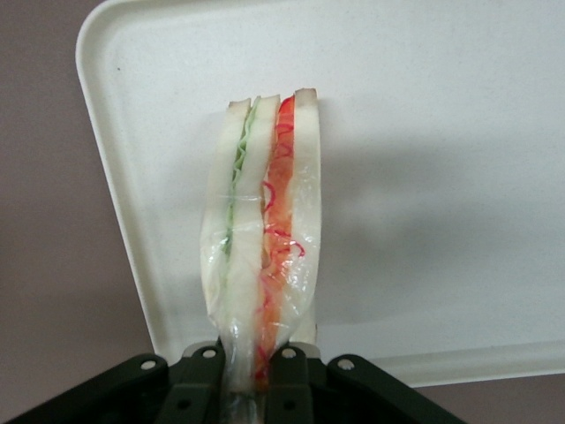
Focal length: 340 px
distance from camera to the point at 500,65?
I'd estimate 19.2 centimeters.
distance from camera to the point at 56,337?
I'd estimate 25.1 centimeters.
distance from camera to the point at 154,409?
I'd estimate 10.6 centimeters.
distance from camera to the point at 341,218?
I'd estimate 21.7 centimeters.
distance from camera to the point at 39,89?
I'd estimate 20.0 centimeters.
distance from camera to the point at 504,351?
I'd estimate 24.8 centimeters.
